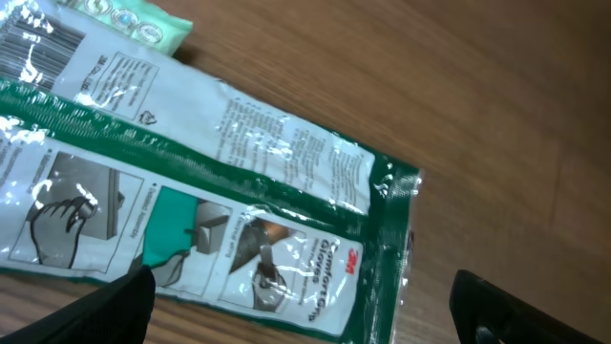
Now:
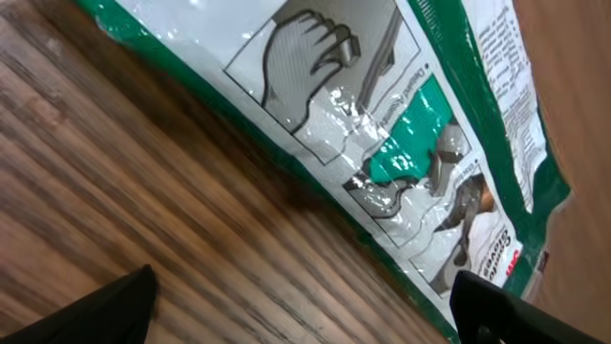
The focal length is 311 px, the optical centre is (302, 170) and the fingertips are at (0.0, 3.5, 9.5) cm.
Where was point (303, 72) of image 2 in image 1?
[61, 234]
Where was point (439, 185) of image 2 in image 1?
[211, 245]
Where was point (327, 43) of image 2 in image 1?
[69, 212]
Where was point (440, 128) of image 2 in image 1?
[192, 210]
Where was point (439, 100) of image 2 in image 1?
[179, 196]
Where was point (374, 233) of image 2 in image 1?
[177, 294]
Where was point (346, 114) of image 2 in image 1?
[104, 240]
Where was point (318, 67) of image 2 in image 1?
[70, 227]
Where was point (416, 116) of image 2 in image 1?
[163, 214]
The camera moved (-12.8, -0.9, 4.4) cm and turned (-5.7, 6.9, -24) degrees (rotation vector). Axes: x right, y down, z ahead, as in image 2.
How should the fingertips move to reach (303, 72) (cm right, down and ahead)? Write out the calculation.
Match in image 1: (61, 234)
Lens distortion: small
Without the rotation = (61, 234) rotated by (5.7, -6.9, 24) degrees = (-4, 86)
Parallax in x = -4 - 303 = -307 px
Pixels from centre = -4 - 302 = -306 px
Depth = (focal length · move right - pixels from centre · move ahead) / parallax = (311 · (-12.8) - (-306) · 4.4) / (-307) = (-3980.8 - (-1346.4)) / (-307) = -2634.4 / (-307) = 8.6 cm
Right of the camera = (x - centre x) · depth / focal length = (303 - 302) · 8.6 / 311 = 0.0 cm
Down from the camera = (y - centre y) · depth / focal length = (72 - 170) · 8.6 / 311 = -2.7 cm
From the fingertips = (right, down, depth) - fingertips = (0.0, -2.7, 8.6) - (0.0, 3.5, 9.5) = (0.0, -6.2, -0.9) cm
Would closing now pinch that exact spot? no
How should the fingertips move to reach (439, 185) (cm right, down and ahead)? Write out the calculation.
Match in image 1: (211, 245)
Lens distortion: small
Without the rotation = (211, 245) rotated by (5.7, -6.9, 24) degrees = (154, 164)
Parallax in x = 154 - 439 = -285 px
Pixels from centre = 154 - 302 = -148 px
Depth = (focal length · move right - pixels from centre · move ahead) / parallax = (311 · (-12.8) - (-148) · 4.4) / (-285) = (-3980.8 - (-651.2)) / (-285) = -3329.6 / (-285) = 11.7 cm
Right of the camera = (x - centre x) · depth / focal length = (439 - 302) · 11.7 / 311 = 5.2 cm
Down from the camera = (y - centre y) · depth / focal length = (185 - 170) · 11.7 / 311 = 0.6 cm
From the fingertips = (right, down, depth) - fingertips = (5.2, 0.6, 11.7) - (0.0, 3.5, 9.5) = (5.2, -2.9, 2.2) cm
Would closing now pinch that exact spot? no
